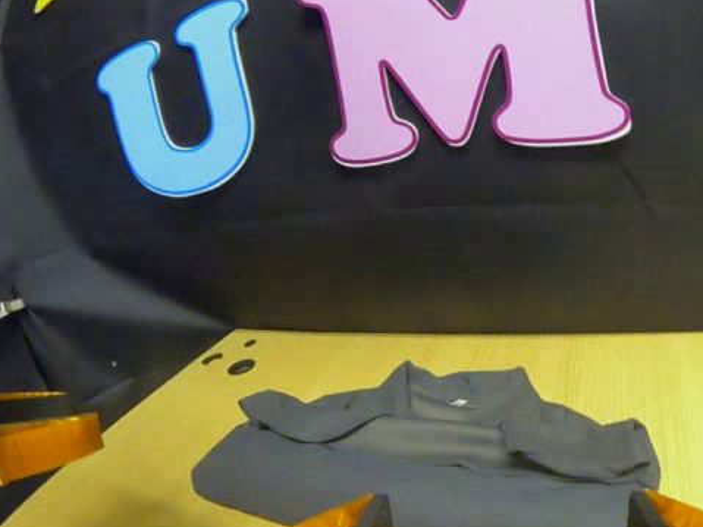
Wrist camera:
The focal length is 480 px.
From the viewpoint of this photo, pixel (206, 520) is 0.434 m away.
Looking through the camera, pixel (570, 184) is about 0.494 m away.
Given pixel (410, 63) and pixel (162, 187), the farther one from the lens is pixel (162, 187).
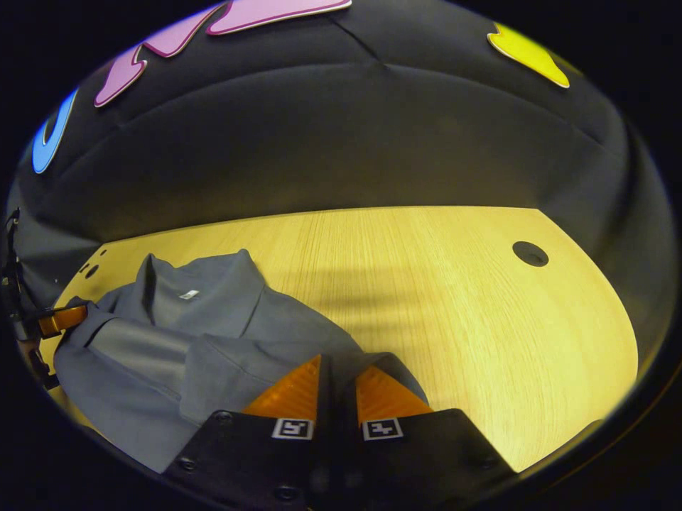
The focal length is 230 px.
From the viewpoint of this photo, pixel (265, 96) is 0.178 m away.
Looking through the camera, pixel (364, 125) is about 0.220 m away.
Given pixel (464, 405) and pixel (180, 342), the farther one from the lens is pixel (180, 342).
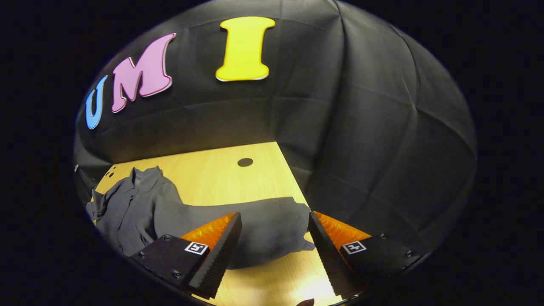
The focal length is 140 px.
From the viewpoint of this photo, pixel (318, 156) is 0.569 m away.
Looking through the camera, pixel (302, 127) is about 0.535 m away.
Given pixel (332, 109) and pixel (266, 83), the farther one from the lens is pixel (332, 109).
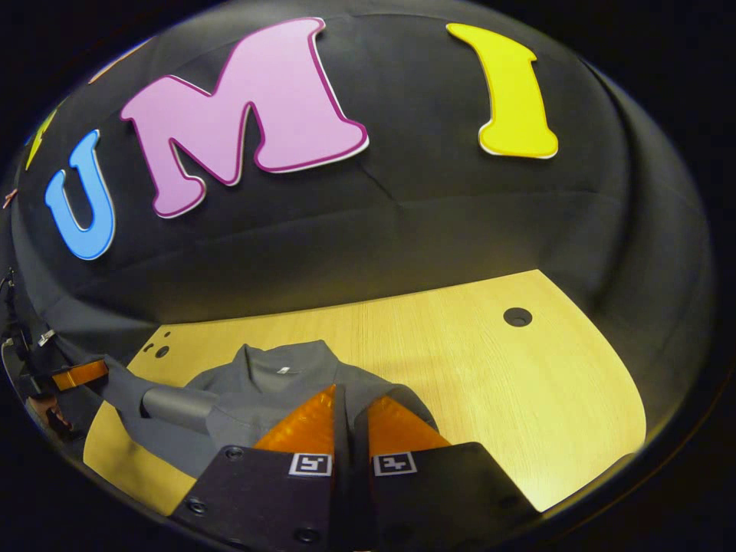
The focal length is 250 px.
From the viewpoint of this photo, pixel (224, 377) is 0.356 m away.
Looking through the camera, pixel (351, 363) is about 0.377 m away.
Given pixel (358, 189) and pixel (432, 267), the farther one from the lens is pixel (432, 267).
